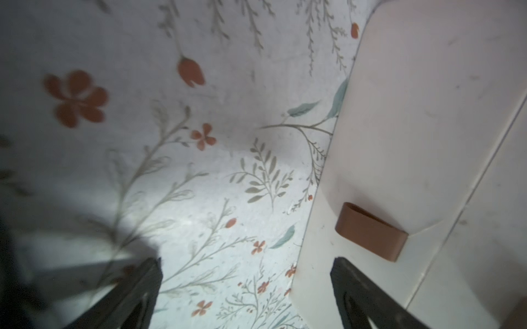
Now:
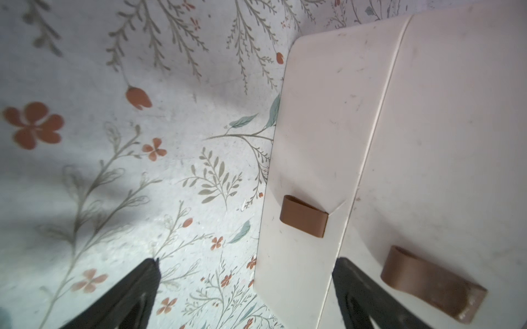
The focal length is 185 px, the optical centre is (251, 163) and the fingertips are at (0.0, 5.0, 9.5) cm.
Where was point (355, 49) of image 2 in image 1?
[481, 12]
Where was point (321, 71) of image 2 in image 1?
[419, 45]
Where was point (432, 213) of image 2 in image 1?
out of view
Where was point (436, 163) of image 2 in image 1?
out of view
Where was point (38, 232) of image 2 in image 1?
[78, 222]
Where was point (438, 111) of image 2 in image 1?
out of view
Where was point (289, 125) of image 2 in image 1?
[358, 118]
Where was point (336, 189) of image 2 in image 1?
[425, 204]
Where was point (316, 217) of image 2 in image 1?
[389, 236]
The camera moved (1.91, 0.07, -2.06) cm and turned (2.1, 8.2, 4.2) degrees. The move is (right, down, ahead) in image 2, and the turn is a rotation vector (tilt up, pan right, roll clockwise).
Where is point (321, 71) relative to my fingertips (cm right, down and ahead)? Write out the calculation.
Match in image 1: (419, 45)
Lens distortion: small
With the camera's turn undone = (419, 45) rotated by (-2.1, -8.2, -4.2) degrees = (366, 56)
Parallax in x = 366 − 321 = 45 px
Pixels from centre = 366 − 251 = 115 px
Depth = (focal length × move right − pixels from centre × move ahead) ÷ parallax = (185 × 1.91 − 115 × (-2.06)) ÷ 45 = (353.35 − (-236.9)) ÷ 45 = 590.25 ÷ 45 = 13.1 cm
Right of the camera ≈ 5.1 cm
Down from the camera ≈ -6.1 cm
Offset = (right, down, depth) − fingertips = (5.1, -6.1, 13.1) − (0.0, 5.0, 9.5) = (5.1, -11.1, 3.6) cm
Would the fingertips close on that exact spot? no
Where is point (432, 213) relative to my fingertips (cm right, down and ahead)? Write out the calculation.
Match in image 1: out of view, so can't triangulate
Depth by eye ≈ 9.1 cm
Right of the camera ≈ 9.0 cm
Down from the camera ≈ 2.3 cm
Offset = (right, down, depth) − fingertips = (9.0, 2.3, 9.1) − (0.0, 5.0, 9.5) = (9.0, -2.7, -0.4) cm
Would the fingertips close on that exact spot? no
